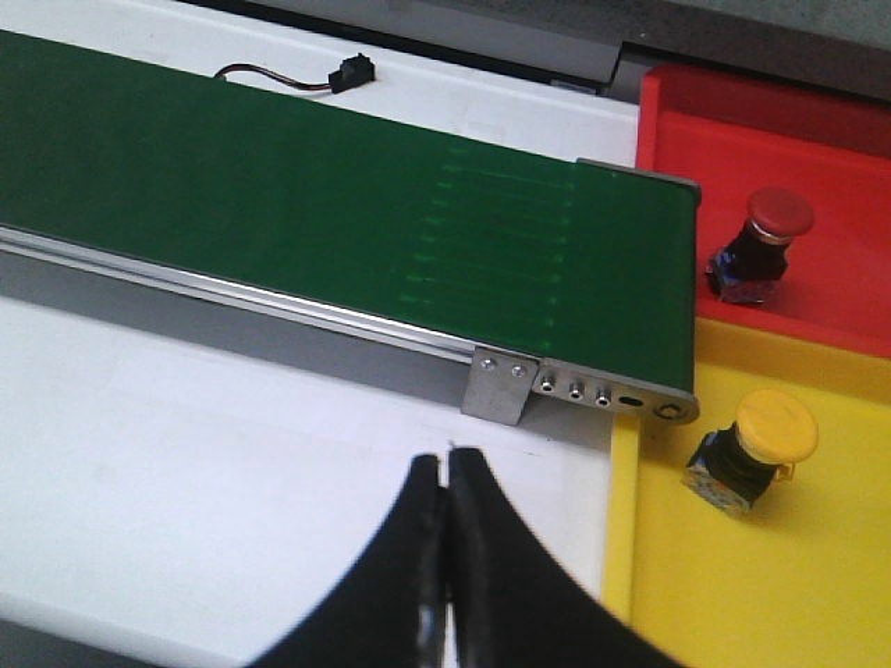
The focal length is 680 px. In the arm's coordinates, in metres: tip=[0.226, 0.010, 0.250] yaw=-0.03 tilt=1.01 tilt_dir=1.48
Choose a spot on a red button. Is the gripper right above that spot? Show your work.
Red button: pixel (781, 212)
Where the gripper would land: below the picture
Gap right in the picture ~ 0.208 m
Gap up in the picture ~ 0.245 m
Picture right, in the arm's axes = (cos(yaw), sin(yaw)) = (cos(-0.03), sin(-0.03)) = (1.000, -0.030)
Picture up, in the arm's axes = (-sin(yaw), cos(yaw)) = (0.030, 1.000)
Move = gap right * picture right + gap up * picture up = 0.208 * (1.000, -0.030) + 0.245 * (0.030, 1.000) = (0.215, 0.239) m
New position = tip + move = (0.226, 0.010) + (0.215, 0.239) = (0.441, 0.249) m
Length of the move = sqrt(0.215**2 + 0.239**2) = 0.321 m
Lined up (within 0.02 m)? 0.321 >= 0.02, so no
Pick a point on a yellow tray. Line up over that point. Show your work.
Yellow tray: pixel (784, 585)
Where the gripper would land: below the picture
Gap right in the picture ~ 0.190 m
Gap up in the picture ~ 0.060 m
Picture right, in the arm's axes = (cos(yaw), sin(yaw)) = (cos(-0.03), sin(-0.03)) = (1.000, -0.030)
Picture up, in the arm's axes = (-sin(yaw), cos(yaw)) = (0.030, 1.000)
Move = gap right * picture right + gap up * picture up = 0.190 * (1.000, -0.030) + 0.060 * (0.030, 1.000) = (0.192, 0.054) m
New position = tip + move = (0.226, 0.010) + (0.192, 0.054) = (0.418, 0.064) m
Length of the move = sqrt(0.192**2 + 0.054**2) = 0.199 m
Lined up before moving (within 0.02 m)? 0.199 >= 0.02, so no
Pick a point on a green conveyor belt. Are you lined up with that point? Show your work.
Green conveyor belt: pixel (508, 249)
Where the gripper would land: below the picture
Gap right in the picture ~ 0.048 m
Gap up in the picture ~ 0.215 m
Picture right, in the arm's axes = (cos(yaw), sin(yaw)) = (cos(-0.03), sin(-0.03)) = (1.000, -0.030)
Picture up, in the arm's axes = (-sin(yaw), cos(yaw)) = (0.030, 1.000)
Move = gap right * picture right + gap up * picture up = 0.048 * (1.000, -0.030) + 0.215 * (0.030, 1.000) = (0.054, 0.214) m
New position = tip + move = (0.226, 0.010) + (0.054, 0.214) = (0.280, 0.224) m
Length of the move = sqrt(0.054**2 + 0.214**2) = 0.221 m
Lined up (within 0.02 m)? 0.221 >= 0.02, so no
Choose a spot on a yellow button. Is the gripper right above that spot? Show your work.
Yellow button: pixel (777, 427)
Where the gripper would land: below the picture
Gap right in the picture ~ 0.165 m
Gap up in the picture ~ 0.107 m
Picture right, in the arm's axes = (cos(yaw), sin(yaw)) = (cos(-0.03), sin(-0.03)) = (1.000, -0.030)
Picture up, in the arm's axes = (-sin(yaw), cos(yaw)) = (0.030, 1.000)
Move = gap right * picture right + gap up * picture up = 0.165 * (1.000, -0.030) + 0.107 * (0.030, 1.000) = (0.168, 0.102) m
New position = tip + move = (0.226, 0.010) + (0.168, 0.102) = (0.394, 0.112) m
Length of the move = sqrt(0.168**2 + 0.102**2) = 0.197 m
Lined up (within 0.02 m)? 0.197 >= 0.02, so no
